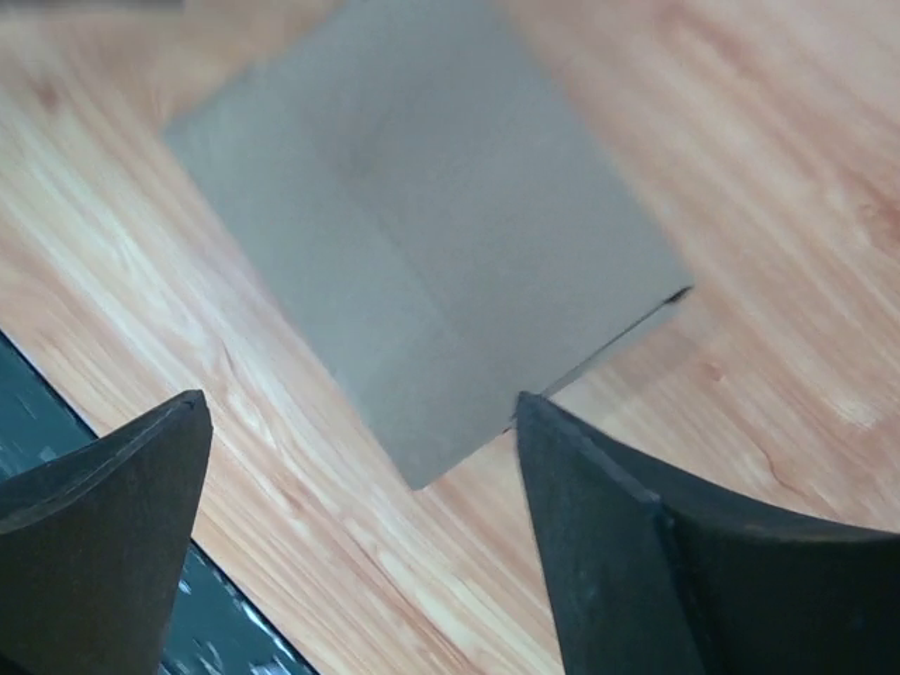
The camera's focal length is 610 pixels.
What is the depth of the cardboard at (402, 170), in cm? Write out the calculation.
True size ≈ 16.5 cm
Edges: (309, 36), (552, 386)
Apparent size = √((552 − 309)² + (386 − 36)²) = 426 px
Depth = focal length × true size ÷ apparent size = 610 × 16.5 ÷ 426 = 23.6 cm
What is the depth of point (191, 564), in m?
0.335
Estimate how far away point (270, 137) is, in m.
0.237
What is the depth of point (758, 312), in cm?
28.4
